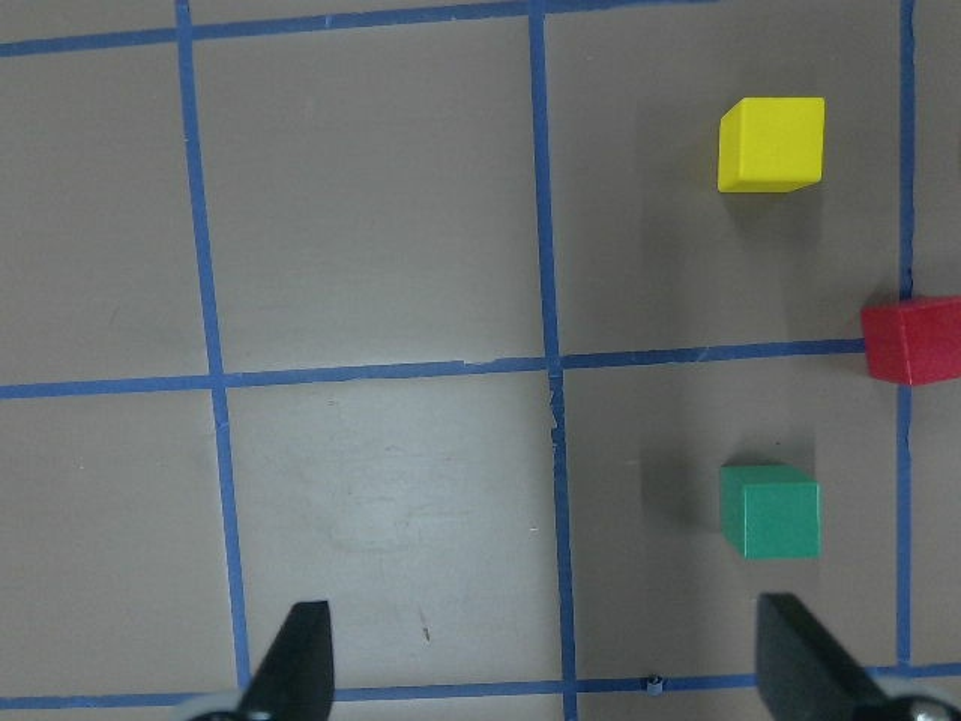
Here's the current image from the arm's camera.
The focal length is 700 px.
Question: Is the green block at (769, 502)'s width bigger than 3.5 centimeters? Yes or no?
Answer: Yes

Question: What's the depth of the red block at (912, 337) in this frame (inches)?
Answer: 16.9 inches

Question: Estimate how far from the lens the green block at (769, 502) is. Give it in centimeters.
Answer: 44.0 centimeters

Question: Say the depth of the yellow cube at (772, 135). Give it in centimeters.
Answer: 42.1 centimeters

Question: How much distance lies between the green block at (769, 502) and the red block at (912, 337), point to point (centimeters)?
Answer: 13.4 centimeters

